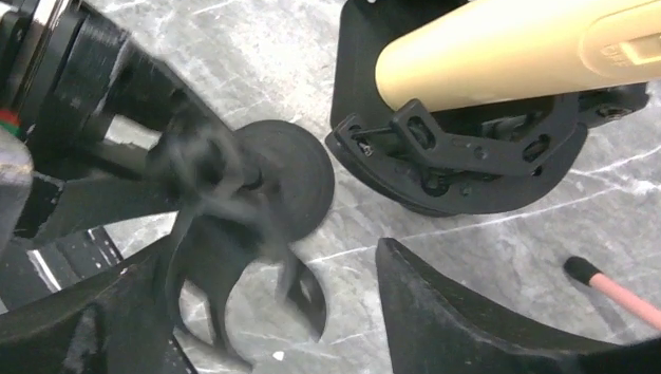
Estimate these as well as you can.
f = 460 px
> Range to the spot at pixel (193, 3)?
432 mm
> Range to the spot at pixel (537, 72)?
117 mm
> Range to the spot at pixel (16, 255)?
416 mm
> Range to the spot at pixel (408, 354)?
106 mm
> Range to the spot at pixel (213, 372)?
420 mm
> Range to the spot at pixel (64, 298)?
87 mm
